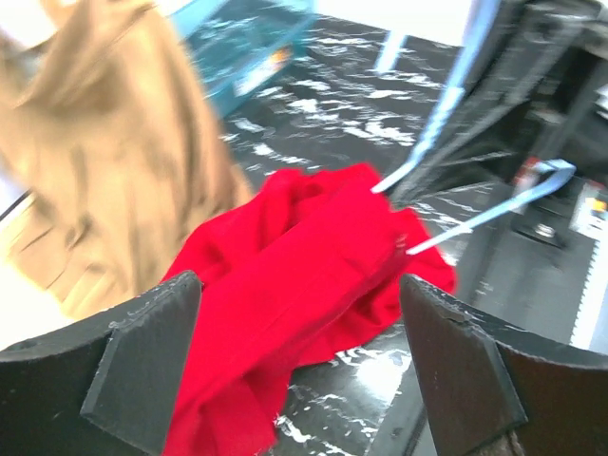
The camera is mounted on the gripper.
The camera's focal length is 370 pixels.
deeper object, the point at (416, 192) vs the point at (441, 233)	the point at (441, 233)
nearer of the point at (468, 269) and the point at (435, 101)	the point at (468, 269)
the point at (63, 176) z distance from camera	45.8 cm
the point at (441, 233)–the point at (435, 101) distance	26.2 cm
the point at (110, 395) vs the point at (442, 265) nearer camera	the point at (110, 395)
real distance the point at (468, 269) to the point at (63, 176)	54.3 cm
